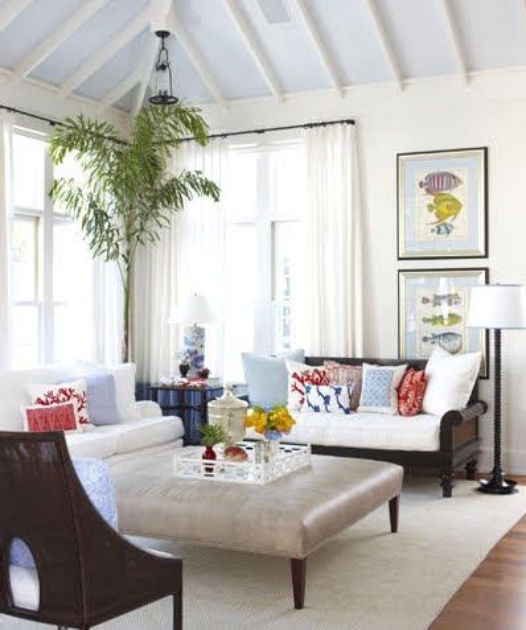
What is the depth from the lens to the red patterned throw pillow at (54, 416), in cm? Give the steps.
Edge pixels: (23, 421), (77, 415)
True span parallel to the image plane ≈ 34.5 cm
Span in the image = sqrt((77 - 23)^2 + (421 - 415)^2) = 54 px
Focal length ≈ 920 px
Depth = focal length * true span / span in the image = 920 * 34.5 / 54 = 587.8 cm
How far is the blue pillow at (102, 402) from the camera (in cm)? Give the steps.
Edge pixels: (98, 371), (105, 425)
True span parallel to the image plane ≈ 37.4 cm
Span in the image = sqrt((105 - 98)^2 + (425 - 371)^2) = 54 px
Depth = focal length * true span / span in the image = 920 * 37.4 / 54 = 637.2 cm
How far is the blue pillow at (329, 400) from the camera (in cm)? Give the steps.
Edge pixels: (304, 397), (350, 399)
True span parallel to the image plane ≈ 34.5 cm
Span in the image = sqrt((350 - 304)^2 + (399 - 397)^2) = 46 px
Depth = focal length * true span / span in the image = 920 * 34.5 / 46 = 690.0 cm
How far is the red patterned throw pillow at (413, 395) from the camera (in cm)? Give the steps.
Edge pixels: (416, 368), (405, 416)
True span parallel to the image plane ≈ 35.6 cm
Span in the image = sqrt((416 - 405)^2 + (416 - 368)^2) = 49 px
Depth = focal length * true span / span in the image = 920 * 35.6 / 49 = 668.4 cm
